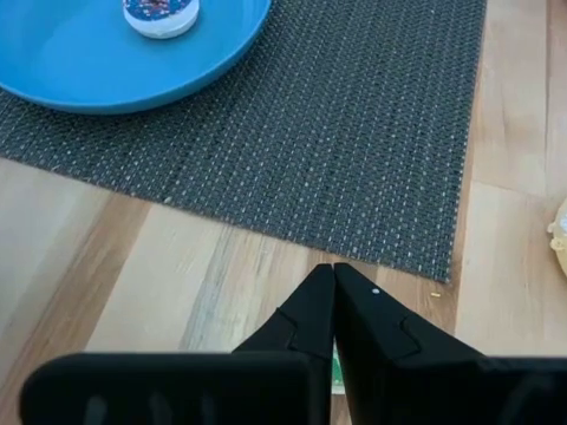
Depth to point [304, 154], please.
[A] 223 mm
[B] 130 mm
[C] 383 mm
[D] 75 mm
A
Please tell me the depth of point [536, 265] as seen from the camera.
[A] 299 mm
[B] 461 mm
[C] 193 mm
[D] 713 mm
C
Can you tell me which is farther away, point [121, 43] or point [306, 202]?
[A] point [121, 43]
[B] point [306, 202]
A
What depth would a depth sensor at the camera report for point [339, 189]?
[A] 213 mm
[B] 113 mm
A
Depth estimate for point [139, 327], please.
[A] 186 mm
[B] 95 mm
A
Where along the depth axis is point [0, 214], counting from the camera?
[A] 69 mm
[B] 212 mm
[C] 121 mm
B
